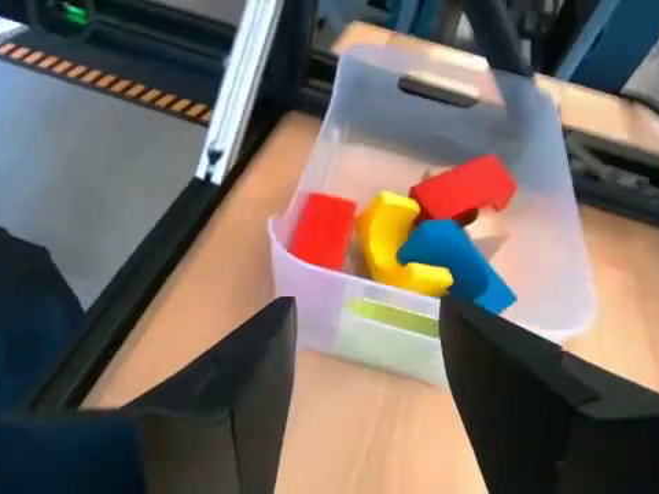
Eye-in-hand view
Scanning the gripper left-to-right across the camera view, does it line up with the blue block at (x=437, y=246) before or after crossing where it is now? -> after
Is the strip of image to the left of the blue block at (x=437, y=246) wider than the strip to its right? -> yes
